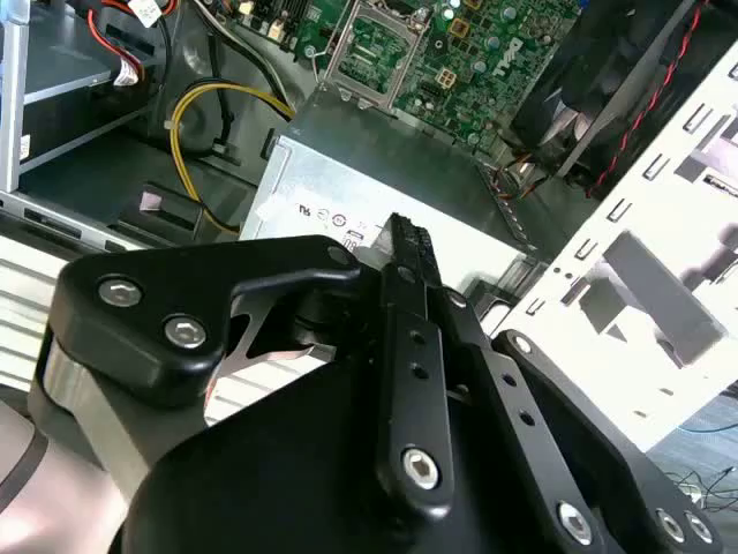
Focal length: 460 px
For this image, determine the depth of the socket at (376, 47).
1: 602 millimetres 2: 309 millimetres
2

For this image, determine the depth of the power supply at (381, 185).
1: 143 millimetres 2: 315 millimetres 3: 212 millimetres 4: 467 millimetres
3

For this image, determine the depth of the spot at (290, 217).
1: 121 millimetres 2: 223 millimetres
2

